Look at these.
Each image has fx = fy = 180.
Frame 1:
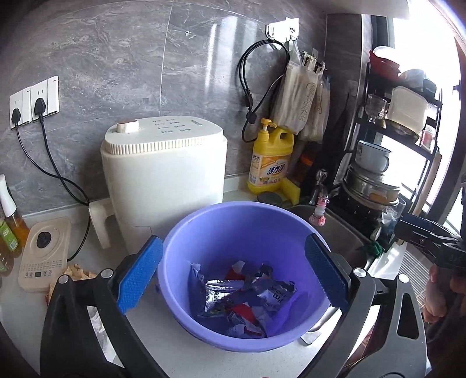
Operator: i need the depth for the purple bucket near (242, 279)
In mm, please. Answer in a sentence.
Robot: I'd say 274 mm.
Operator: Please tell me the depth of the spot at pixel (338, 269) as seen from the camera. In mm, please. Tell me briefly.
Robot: Close to 68 mm.
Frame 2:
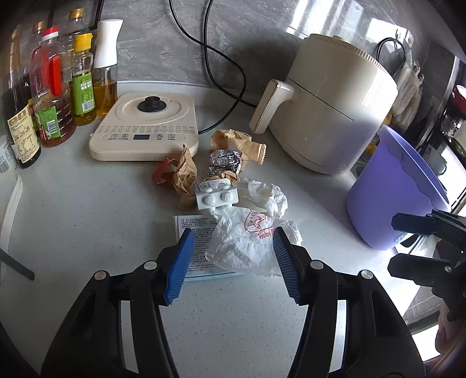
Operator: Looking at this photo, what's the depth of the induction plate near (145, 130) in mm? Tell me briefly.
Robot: About 237 mm.
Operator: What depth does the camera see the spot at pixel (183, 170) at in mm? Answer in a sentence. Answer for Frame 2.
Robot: I'd say 190 mm.
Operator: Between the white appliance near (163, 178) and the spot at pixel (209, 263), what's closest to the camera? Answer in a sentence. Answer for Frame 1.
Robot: That would be the white appliance near (163, 178).
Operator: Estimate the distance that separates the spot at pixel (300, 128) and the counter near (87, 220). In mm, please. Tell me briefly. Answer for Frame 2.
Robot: 348 mm or so.
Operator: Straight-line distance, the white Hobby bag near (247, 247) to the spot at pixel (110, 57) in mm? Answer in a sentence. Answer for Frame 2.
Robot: The distance is about 389 mm.
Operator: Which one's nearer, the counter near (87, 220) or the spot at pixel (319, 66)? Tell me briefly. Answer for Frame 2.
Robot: the counter near (87, 220)
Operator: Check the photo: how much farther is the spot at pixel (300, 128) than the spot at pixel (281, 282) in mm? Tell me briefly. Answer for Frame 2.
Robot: Close to 123 mm.
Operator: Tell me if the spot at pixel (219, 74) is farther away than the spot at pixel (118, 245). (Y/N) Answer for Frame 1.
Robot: Y
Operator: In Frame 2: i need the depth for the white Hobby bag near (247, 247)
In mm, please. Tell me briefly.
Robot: About 145 mm from the camera.
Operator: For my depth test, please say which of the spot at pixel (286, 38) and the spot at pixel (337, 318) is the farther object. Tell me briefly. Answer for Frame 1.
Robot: The spot at pixel (286, 38), by depth.
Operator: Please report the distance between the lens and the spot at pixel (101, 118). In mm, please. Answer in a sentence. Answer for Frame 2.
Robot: I'd say 275 mm.
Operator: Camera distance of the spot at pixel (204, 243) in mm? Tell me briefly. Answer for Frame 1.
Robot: Roughly 248 mm from the viewpoint.
